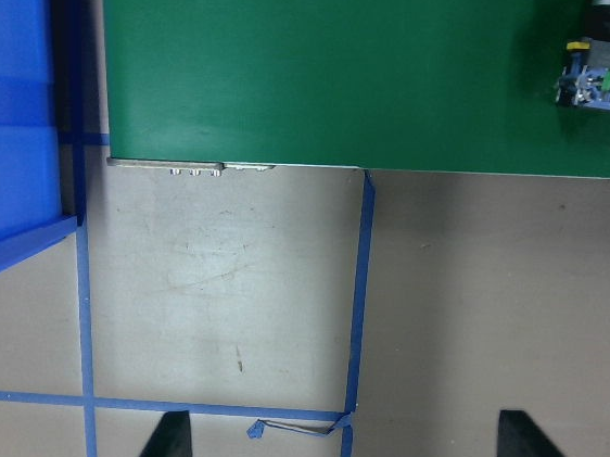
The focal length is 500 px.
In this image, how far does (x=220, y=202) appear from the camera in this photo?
0.419 m

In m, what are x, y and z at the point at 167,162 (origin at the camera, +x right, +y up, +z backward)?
(-0.093, 0.045, -0.342)

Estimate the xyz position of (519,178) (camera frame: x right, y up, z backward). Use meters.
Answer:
(0.174, 0.041, -0.409)

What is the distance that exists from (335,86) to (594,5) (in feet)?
0.538

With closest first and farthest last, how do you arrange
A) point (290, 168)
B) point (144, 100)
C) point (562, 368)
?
point (144, 100) → point (290, 168) → point (562, 368)

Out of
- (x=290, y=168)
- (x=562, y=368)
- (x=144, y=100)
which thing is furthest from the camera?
(x=562, y=368)

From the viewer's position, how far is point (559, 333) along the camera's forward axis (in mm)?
436

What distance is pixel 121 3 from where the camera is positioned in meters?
0.325

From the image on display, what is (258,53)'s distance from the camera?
0.329 m

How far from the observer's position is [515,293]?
0.429 meters

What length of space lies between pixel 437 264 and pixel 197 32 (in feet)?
0.852

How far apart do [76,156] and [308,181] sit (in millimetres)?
190

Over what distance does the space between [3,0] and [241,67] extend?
0.157 m

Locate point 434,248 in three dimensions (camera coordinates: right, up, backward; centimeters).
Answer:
(10.9, -1.6, -42.3)

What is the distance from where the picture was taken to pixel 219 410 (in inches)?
18.05

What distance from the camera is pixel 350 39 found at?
12.86 inches

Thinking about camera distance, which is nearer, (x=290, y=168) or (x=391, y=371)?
(x=290, y=168)

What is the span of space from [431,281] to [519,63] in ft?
0.610

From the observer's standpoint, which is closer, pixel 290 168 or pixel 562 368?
pixel 290 168

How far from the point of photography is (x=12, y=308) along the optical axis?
0.443 metres

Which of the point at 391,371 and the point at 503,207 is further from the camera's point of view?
the point at 391,371

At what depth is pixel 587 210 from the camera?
0.413m

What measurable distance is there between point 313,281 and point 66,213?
214 mm
